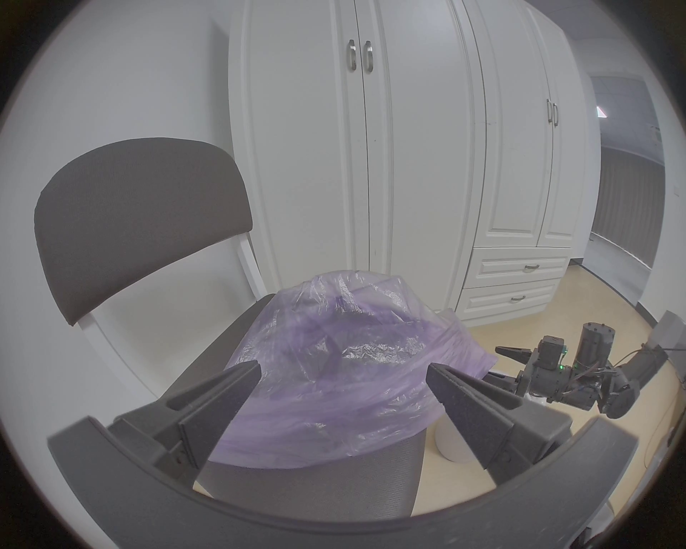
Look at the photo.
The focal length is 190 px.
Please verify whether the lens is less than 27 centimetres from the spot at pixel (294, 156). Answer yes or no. No.
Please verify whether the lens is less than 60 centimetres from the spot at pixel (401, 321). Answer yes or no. Yes.
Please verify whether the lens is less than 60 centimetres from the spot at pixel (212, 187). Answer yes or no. Yes.
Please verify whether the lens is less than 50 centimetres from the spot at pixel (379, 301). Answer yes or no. Yes.
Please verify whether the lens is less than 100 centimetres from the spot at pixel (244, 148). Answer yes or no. Yes.
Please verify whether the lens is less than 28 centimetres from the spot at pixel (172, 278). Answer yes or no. No.
